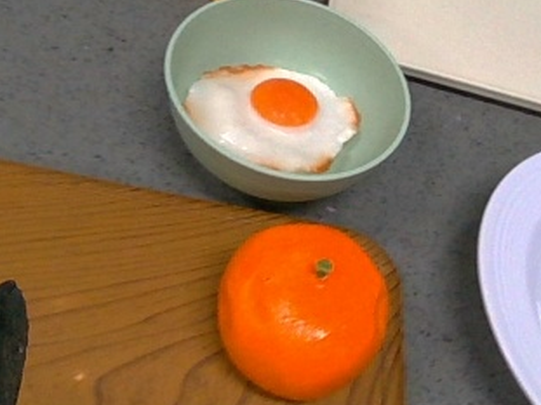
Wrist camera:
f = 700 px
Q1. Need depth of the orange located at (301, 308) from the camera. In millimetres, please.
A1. Roughly 279 millimetres from the viewpoint.

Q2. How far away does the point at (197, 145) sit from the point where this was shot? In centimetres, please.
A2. Roughly 34.0 centimetres from the viewpoint.

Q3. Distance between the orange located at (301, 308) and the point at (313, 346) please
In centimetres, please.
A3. About 1.6 centimetres apart.

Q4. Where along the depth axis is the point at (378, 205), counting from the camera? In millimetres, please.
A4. Looks like 407 millimetres.

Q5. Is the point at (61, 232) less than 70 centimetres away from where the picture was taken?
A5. Yes.

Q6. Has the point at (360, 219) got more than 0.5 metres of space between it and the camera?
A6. No.

